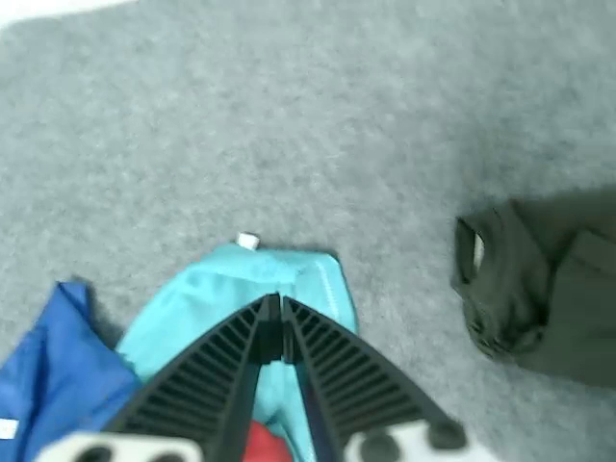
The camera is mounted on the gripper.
Give me the depth of the spot at pixel (107, 37). (in mm)
=> 320
How far is the teal shirt at pixel (288, 275) from where the picture was taken (mm)?
=> 283
What's the range from the camera to the spot at pixel (470, 262) (mm)?
=> 276
